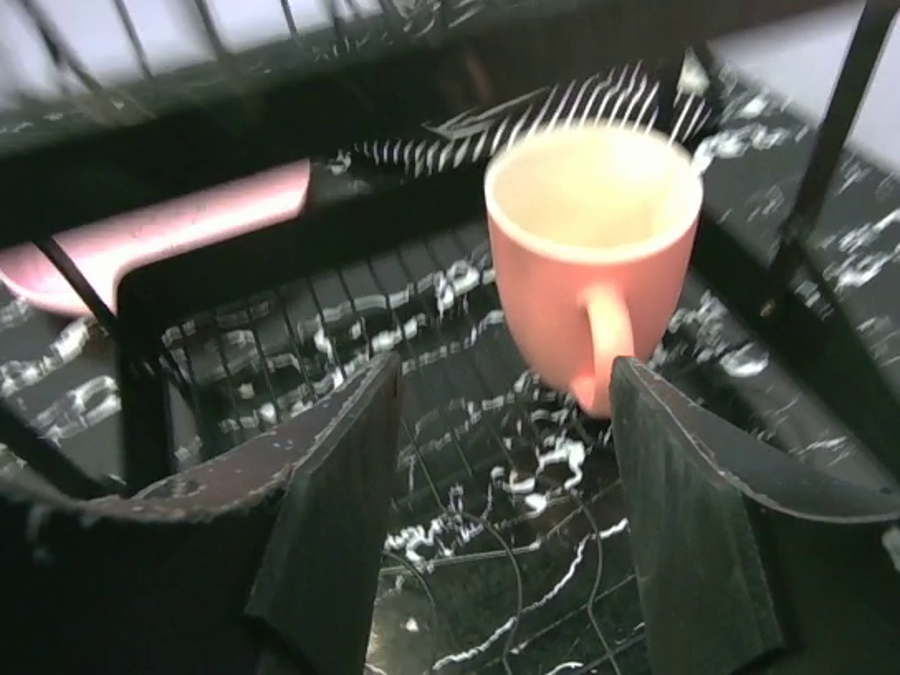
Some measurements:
- Would taping a card over the right half of the image leave the pink round plate near (114, 245) mostly uncovered?
- yes
- If the image is split into two equal columns numbered 0 and 1 from the right, which holds the pink round plate near (114, 245), column 0 or column 1?
- column 1
- If a curtain were drawn across the photo starting from the right edge, would the cream-pink mug be hidden before the centre is?
- yes
